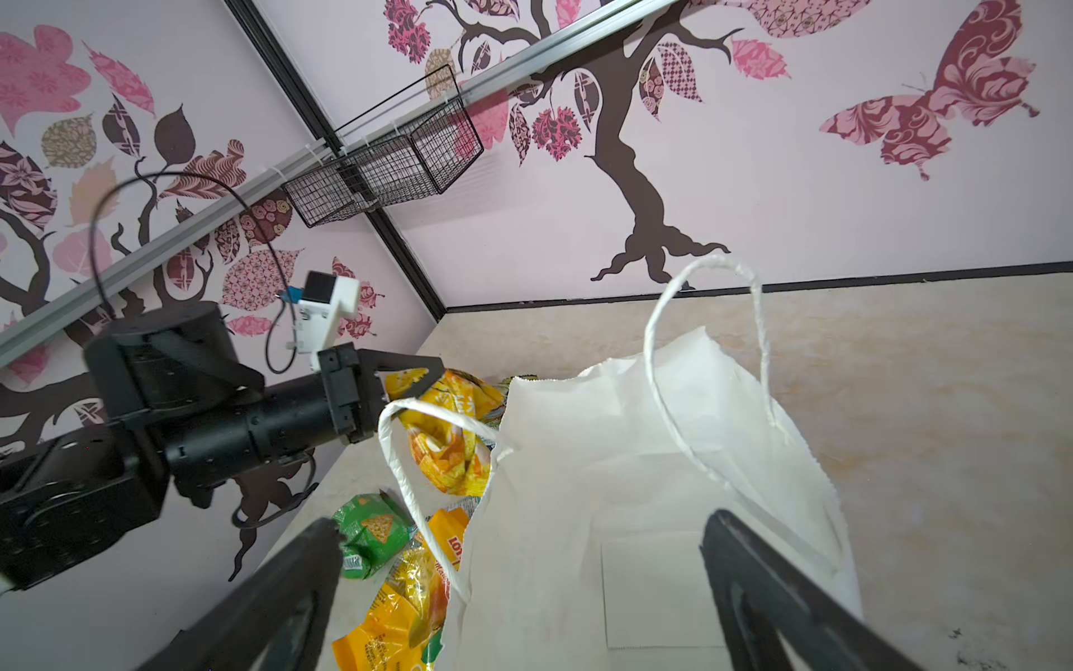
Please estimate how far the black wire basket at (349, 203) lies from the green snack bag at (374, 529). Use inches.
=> 24.1 inches.
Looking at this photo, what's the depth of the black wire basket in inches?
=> 32.2 inches.
